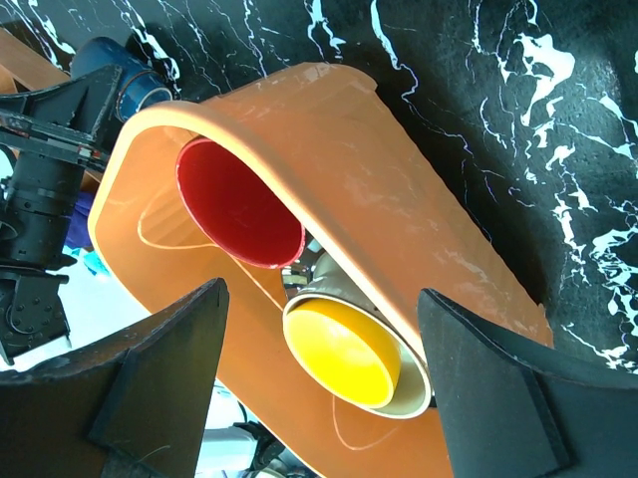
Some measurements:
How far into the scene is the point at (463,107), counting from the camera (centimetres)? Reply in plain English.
Along the camera's viewing axis, the point at (463,107) is 28.3 cm out.
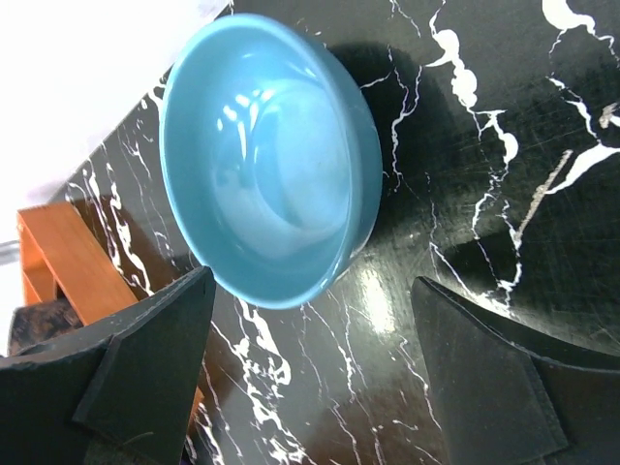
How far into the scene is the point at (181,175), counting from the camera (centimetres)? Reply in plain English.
Along the camera's viewing axis, the point at (181,175) is 19.3 cm out.
